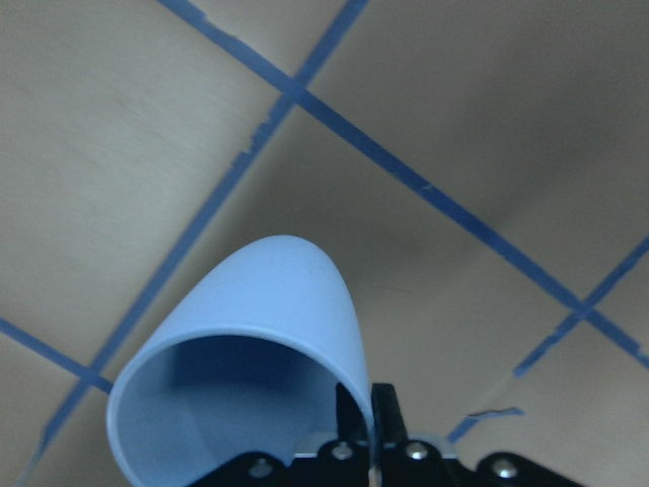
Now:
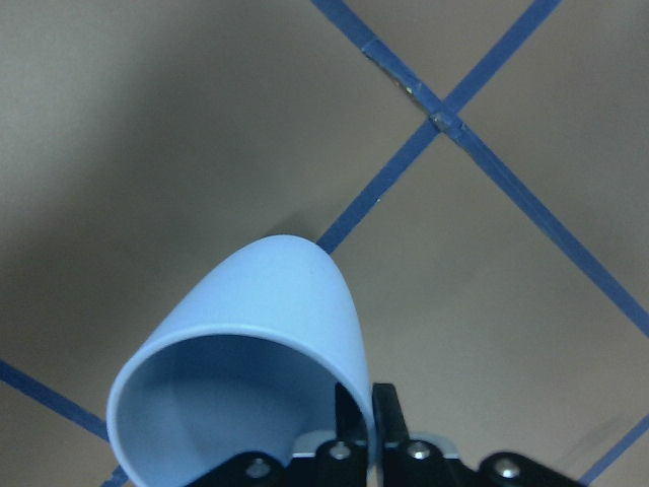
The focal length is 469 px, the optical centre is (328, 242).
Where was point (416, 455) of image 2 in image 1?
on the gripper
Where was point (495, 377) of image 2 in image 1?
out of view
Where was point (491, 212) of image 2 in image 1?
out of view
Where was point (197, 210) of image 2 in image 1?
[550, 85]
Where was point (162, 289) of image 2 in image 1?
[506, 156]
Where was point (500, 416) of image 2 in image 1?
out of view
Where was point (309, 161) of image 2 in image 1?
out of view
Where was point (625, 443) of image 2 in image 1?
out of view
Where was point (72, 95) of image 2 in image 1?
out of view
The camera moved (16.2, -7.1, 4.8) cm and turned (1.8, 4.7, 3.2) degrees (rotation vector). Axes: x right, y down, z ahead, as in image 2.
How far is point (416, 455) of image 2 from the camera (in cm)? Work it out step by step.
Match in image 1: it moves with the camera, so can't triangulate
Depth by eye: about 11.1 cm
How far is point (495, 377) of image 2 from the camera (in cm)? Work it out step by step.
Match in image 1: out of view, so can't triangulate
Depth by eye: about 27.7 cm
